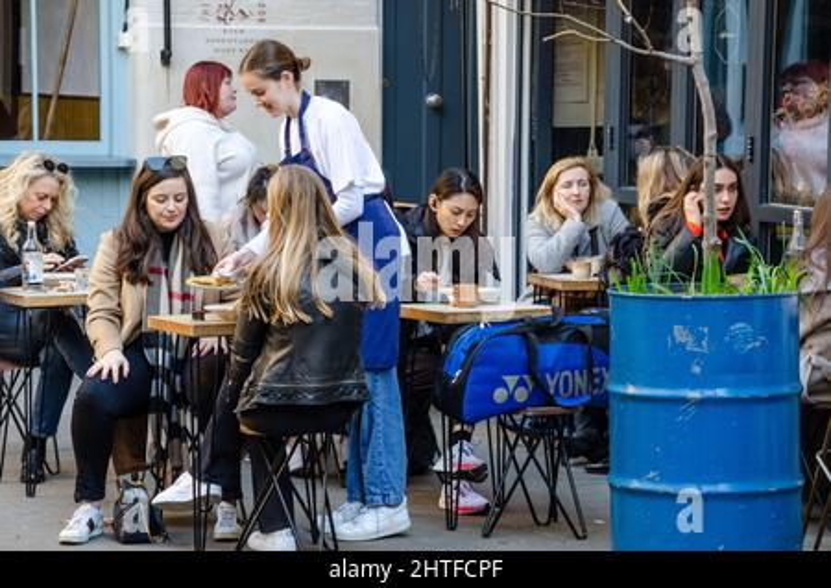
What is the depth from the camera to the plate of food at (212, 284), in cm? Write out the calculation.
Edges: (186, 280), (239, 286)
True size across the view ≈ 21.3 cm
Size in the image = √((239 − 186)² + (286 − 280)²) = 53 px
Focal length ≈ 2670 px
Distance = focal length × true size ÷ size in the image = 2670 × 21.3 ÷ 53 = 1073.0 cm
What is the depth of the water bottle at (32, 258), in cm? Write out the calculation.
Edges: (32, 220), (33, 288)
True size across the view ≈ 32.1 cm
Size in the image = √((33 − 32)² + (288 − 220)²) = 68 px
Distance = focal length × true size ÷ size in the image = 2670 × 32.1 ÷ 68 = 1260.4 cm
